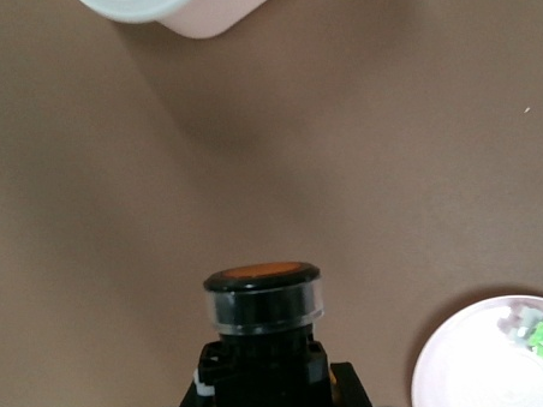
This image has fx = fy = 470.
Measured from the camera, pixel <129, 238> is 0.484 m away.
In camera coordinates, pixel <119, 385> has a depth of 0.491 m.
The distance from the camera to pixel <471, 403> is 0.416 m.
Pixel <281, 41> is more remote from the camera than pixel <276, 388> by 0.319 m.
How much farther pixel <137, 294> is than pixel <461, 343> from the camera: 0.068 m.
